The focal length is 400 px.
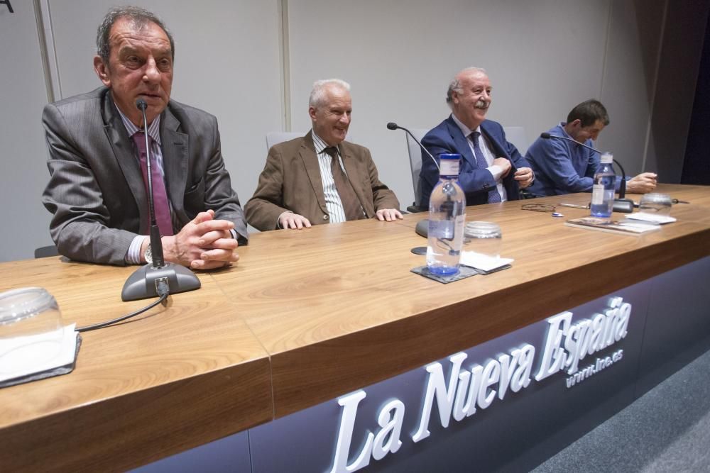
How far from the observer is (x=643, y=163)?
5.31 m

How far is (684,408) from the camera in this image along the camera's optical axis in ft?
4.71

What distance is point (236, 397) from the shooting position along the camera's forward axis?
0.52m

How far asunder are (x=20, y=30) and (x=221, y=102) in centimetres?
97

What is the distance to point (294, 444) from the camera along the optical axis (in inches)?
26.4

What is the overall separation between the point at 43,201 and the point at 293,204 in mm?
991

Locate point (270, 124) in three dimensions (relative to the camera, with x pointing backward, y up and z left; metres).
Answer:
(-2.64, 0.75, 0.57)

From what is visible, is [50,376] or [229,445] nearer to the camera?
[50,376]

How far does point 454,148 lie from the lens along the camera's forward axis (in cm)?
206

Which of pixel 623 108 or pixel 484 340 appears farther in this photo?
pixel 623 108

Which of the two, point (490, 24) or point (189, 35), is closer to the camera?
point (189, 35)

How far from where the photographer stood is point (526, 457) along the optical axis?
1104 millimetres

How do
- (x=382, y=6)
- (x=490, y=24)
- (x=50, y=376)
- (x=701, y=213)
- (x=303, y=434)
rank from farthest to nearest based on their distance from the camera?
(x=490, y=24) → (x=382, y=6) → (x=701, y=213) → (x=303, y=434) → (x=50, y=376)

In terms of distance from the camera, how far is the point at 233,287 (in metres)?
0.78

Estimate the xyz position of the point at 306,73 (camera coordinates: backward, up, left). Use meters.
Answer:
(-2.67, 1.10, 0.33)

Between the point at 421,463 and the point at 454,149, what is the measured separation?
1577 millimetres

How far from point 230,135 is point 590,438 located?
2.38m

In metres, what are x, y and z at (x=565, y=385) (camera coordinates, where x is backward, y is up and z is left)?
(-1.14, -0.43, -0.61)

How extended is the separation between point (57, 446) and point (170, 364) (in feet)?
0.42

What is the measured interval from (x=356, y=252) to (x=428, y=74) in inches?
102

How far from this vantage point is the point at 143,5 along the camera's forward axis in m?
2.12

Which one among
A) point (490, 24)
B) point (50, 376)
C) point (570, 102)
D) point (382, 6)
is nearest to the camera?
point (50, 376)

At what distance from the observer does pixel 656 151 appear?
5.39 meters
